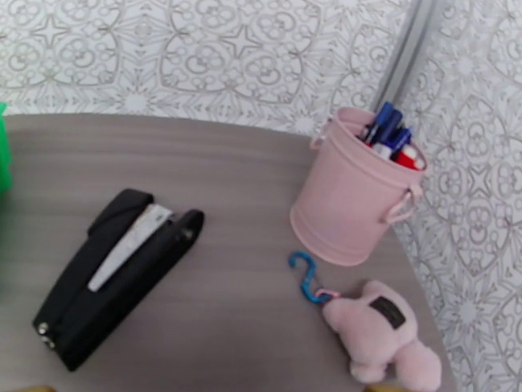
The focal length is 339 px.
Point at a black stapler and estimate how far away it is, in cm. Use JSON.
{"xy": [116, 275], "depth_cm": 20.8}
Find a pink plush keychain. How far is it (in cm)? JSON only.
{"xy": [383, 332], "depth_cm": 20.9}
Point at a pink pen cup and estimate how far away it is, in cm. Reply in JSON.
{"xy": [350, 198], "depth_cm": 25.0}
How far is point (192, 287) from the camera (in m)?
0.250
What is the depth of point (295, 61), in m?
0.390
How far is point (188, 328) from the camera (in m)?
0.227
